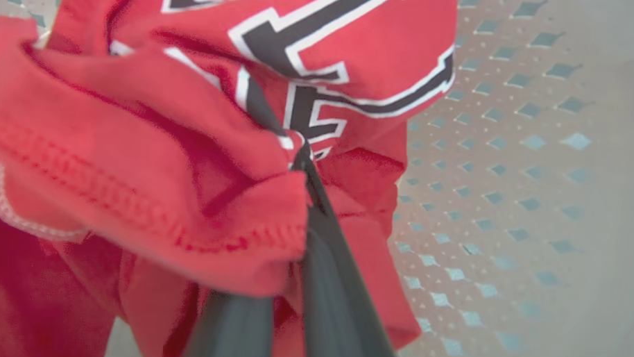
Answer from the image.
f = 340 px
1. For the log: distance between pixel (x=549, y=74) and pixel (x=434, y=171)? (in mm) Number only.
68
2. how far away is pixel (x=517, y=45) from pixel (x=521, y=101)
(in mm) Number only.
21
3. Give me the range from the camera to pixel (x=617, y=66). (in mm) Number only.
100
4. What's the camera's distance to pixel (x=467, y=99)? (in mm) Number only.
142
